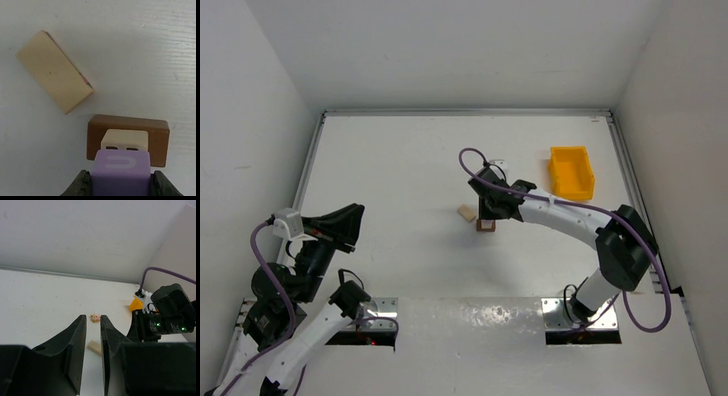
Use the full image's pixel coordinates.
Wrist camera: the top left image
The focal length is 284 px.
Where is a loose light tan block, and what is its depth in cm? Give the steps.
Pixel: (55, 70)
Endpoints: (29, 41), (80, 103)
Span in the image = √((80 - 29)² + (103 - 41)²) = 80 px
True span ≈ 5.9 cm
Distance from the camera = focal length × true span / span in the image = 284 × 5.9 / 80 = 20.9 cm
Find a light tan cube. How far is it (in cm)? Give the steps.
Pixel: (127, 138)
Endpoints: (103, 138), (148, 141)
Span in the image = √((148 - 103)² + (141 - 138)²) = 45 px
True span ≈ 2.9 cm
Distance from the camera = focal length × true span / span in the image = 284 × 2.9 / 45 = 18.3 cm
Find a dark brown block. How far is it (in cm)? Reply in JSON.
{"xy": [159, 141], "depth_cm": 20.4}
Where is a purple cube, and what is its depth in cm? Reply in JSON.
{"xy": [121, 189], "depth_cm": 13.3}
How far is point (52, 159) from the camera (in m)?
0.247
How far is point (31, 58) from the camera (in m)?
0.212
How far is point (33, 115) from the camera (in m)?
0.238
